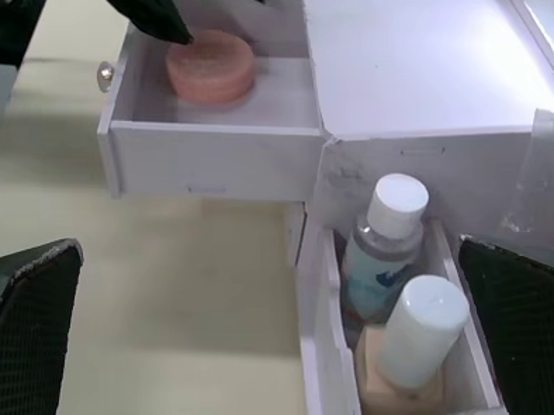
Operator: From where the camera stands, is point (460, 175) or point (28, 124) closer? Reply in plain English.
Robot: Should be point (460, 175).
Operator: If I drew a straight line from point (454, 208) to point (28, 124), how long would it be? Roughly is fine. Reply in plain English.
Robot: ~32 cm
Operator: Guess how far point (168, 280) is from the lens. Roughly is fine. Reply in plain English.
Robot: That's 33 cm.
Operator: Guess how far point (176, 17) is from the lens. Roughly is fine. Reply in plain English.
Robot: Somewhere near 30 cm.
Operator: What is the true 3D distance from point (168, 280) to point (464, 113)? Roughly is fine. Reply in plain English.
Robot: 19 cm
